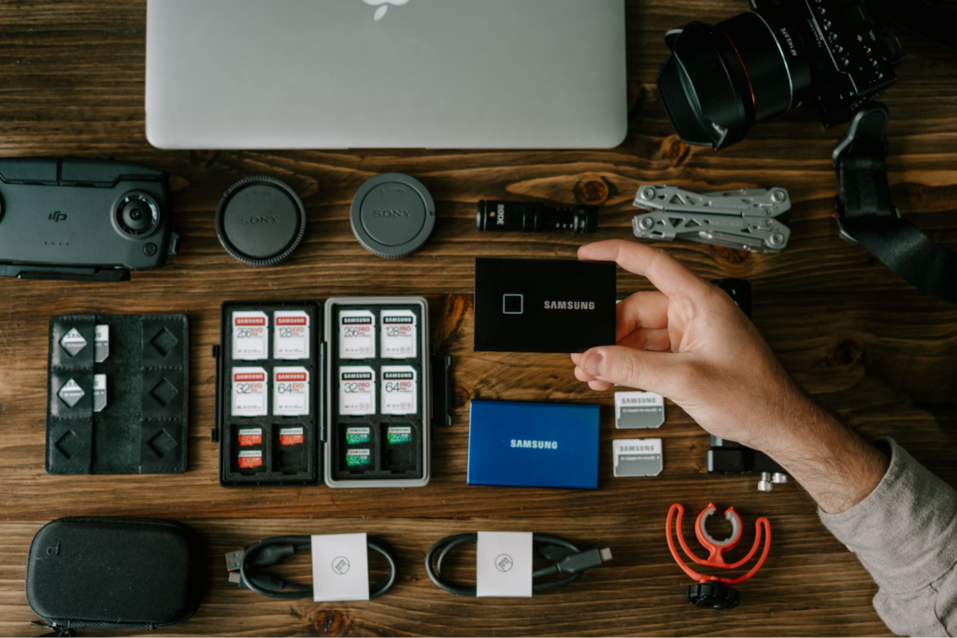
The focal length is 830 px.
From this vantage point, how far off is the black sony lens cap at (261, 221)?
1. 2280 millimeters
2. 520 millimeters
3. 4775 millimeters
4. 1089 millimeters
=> 2
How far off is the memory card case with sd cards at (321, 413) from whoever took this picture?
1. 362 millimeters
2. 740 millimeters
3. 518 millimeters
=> 3
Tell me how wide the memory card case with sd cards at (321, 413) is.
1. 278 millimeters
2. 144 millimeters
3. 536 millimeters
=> 2
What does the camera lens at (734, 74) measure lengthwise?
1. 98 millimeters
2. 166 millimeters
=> 1
